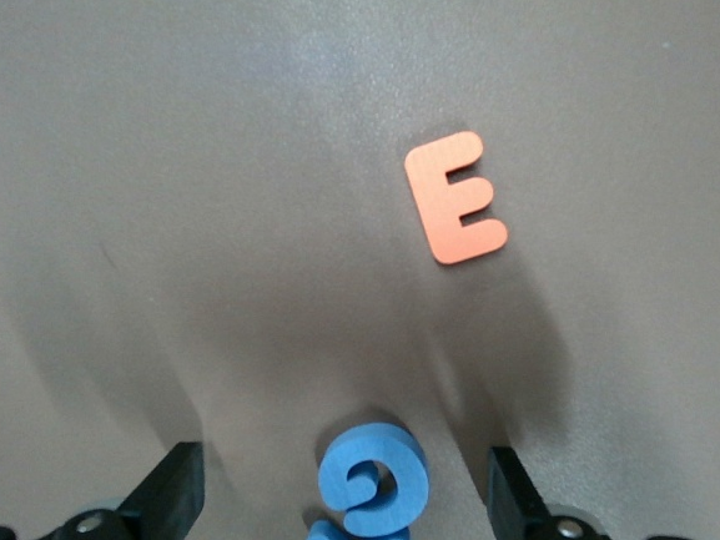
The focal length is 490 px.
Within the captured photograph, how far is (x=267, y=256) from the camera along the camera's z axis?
14.1 centimetres

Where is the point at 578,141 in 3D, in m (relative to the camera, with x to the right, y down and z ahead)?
(0.058, -0.034, 0.128)

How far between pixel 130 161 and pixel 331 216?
0.060 m

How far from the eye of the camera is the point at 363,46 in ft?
0.430

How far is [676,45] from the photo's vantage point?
0.402ft

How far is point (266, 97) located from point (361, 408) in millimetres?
93

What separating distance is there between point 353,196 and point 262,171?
27 millimetres

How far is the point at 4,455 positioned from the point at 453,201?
163 mm

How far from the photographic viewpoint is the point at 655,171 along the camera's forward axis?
0.416 feet

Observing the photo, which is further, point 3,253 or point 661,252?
point 3,253

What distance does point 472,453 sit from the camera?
0.142 meters

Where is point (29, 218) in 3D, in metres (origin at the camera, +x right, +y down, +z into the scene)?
(-0.098, -0.015, 0.147)

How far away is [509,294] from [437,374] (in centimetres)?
3.1

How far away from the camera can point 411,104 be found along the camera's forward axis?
0.132 m

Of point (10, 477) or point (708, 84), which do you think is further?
point (10, 477)

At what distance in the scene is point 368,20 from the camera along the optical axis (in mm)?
130

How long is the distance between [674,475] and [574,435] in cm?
3.2

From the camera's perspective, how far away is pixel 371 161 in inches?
5.30

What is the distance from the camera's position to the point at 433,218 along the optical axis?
0.128 m

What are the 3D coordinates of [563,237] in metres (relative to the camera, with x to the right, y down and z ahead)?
(0.056, -0.009, 0.131)
